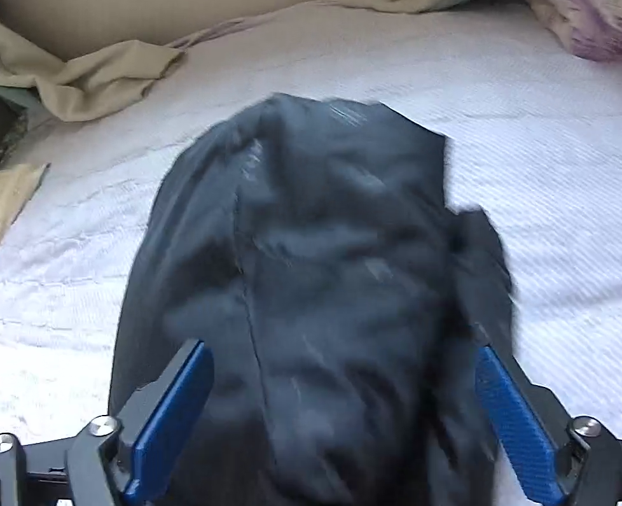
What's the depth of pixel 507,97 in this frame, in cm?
38.0
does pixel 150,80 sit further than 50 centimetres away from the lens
yes
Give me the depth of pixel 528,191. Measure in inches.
12.0
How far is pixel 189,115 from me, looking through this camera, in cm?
58.1
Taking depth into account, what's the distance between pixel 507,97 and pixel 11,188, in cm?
93.0
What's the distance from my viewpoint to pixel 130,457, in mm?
66
